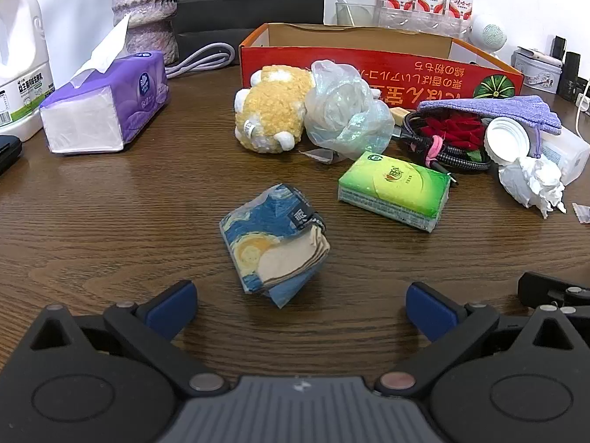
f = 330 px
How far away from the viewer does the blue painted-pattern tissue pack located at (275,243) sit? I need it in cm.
Around 15.8 centimetres

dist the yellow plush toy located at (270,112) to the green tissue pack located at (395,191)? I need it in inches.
Around 4.3 inches

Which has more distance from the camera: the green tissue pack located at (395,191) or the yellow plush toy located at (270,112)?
The yellow plush toy

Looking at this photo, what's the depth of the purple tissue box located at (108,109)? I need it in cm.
Around 24.6 centimetres

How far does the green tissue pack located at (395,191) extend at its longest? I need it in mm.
Around 66 millimetres

